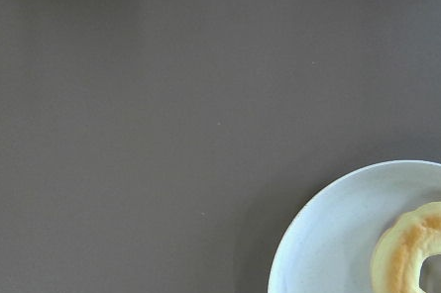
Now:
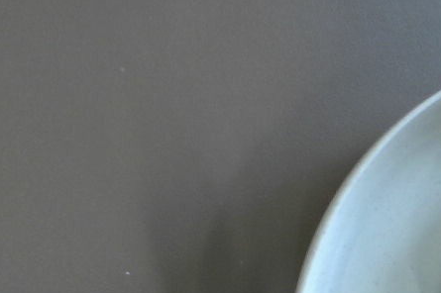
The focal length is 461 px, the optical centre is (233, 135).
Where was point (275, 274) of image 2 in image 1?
[266, 224]
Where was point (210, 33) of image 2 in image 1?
[260, 105]
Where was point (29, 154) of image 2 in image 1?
[168, 146]
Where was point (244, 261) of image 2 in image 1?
[253, 215]
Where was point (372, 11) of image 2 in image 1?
[344, 108]
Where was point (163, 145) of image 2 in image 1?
[227, 153]
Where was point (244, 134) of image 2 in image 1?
[266, 156]
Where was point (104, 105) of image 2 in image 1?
[204, 130]
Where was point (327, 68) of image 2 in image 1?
[314, 133]
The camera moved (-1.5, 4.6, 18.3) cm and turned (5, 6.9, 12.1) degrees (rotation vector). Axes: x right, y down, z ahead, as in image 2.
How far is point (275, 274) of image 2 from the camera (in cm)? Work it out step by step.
Match in image 1: (266, 224)
Lens distortion: small
Without the rotation = (266, 224) rotated by (-5, -6.9, -12.1) degrees = (233, 263)
Shift in x = 233 − 275 = -42 px
Pixels from centre = 233 − 233 = 0 px
Depth = (focal length × move right − pixels from centre × move ahead) ÷ shift = (461 × (-1.5) − 0 × 18.3) ÷ (-42) = (-691.5 − 0) ÷ (-42) = -691.5 ÷ (-42) = 16.5 cm
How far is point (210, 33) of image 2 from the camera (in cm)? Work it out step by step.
Match in image 1: (260, 105)
Lens distortion: small
Without the rotation = (260, 105) rotated by (-5, -6.9, -12.1) degrees = (202, 146)
Shift in y = 146 − 33 = 113 px
Pixels from centre = 146 − 135 = 11 px
Depth = (focal length × move down − pixels from centre × move ahead) ÷ shift = (461 × 4.6 − 11 × 18.3) ÷ 113 = (2120.6 − 201.3) ÷ 113 = 1919.3 ÷ 113 = 17.0 cm
